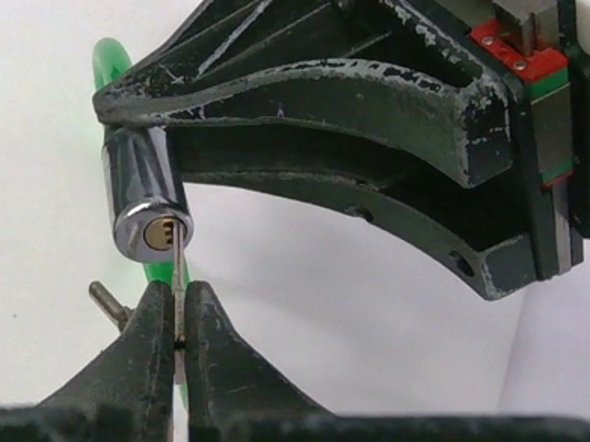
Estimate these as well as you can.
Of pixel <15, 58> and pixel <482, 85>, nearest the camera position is pixel <482, 85>.
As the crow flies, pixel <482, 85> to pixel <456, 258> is 5.4 cm.
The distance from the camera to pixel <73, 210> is 38.3 cm.
